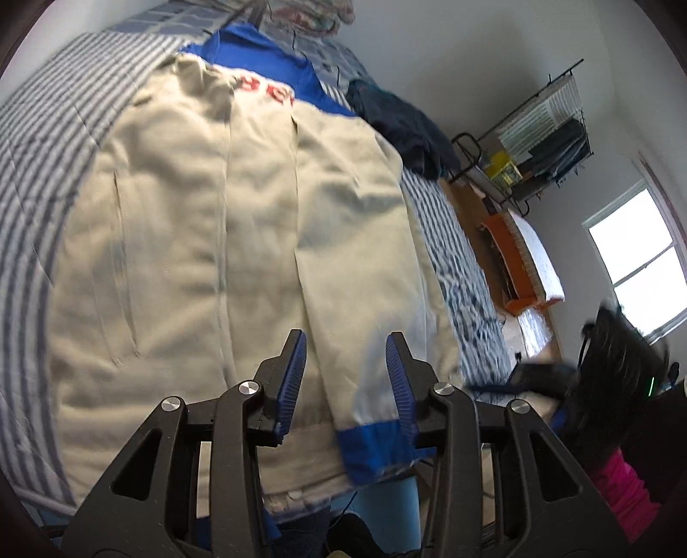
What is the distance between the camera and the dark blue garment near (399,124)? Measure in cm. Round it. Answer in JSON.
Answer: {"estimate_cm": 49}
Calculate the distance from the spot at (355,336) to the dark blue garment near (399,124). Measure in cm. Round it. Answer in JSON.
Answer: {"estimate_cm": 47}
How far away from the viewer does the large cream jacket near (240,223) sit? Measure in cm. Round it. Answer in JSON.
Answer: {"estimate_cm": 20}
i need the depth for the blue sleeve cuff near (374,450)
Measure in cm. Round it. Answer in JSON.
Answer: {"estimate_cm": 18}
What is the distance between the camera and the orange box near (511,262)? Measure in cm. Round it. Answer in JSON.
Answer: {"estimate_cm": 158}
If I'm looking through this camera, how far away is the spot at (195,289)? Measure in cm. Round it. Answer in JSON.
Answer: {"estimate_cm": 16}
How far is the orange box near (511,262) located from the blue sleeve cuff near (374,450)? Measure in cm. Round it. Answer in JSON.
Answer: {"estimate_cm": 182}
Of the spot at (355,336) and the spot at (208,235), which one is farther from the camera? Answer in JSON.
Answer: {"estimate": "spot at (355,336)"}
